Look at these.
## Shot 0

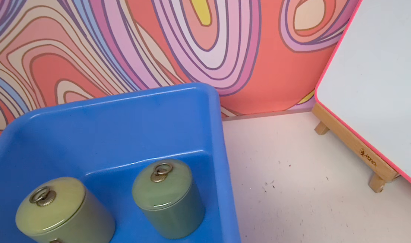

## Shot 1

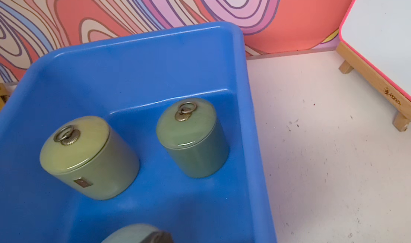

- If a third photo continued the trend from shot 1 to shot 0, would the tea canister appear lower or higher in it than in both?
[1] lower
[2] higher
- 1
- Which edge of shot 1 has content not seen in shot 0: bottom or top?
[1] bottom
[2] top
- 1
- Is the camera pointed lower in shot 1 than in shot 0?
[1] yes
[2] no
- 1
